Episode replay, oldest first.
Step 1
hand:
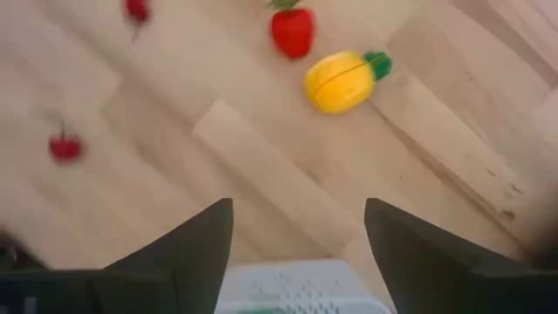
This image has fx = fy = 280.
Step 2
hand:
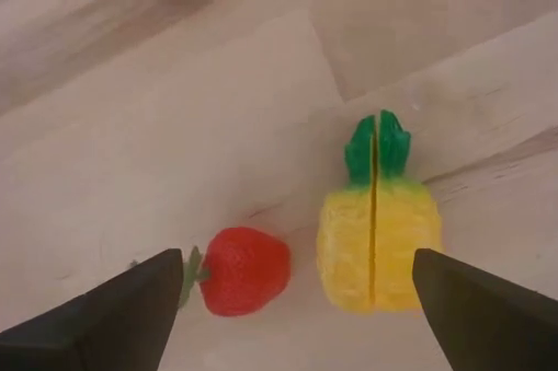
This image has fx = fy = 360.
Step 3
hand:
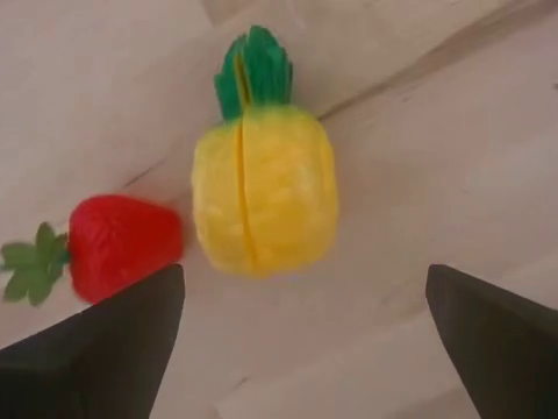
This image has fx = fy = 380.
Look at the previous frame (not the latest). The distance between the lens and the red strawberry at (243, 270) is 14.8 cm.
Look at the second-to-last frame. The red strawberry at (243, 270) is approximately 4.0 cm in width.
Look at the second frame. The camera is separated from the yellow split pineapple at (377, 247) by 12.5 cm.
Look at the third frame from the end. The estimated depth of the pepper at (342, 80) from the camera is 22.4 cm.
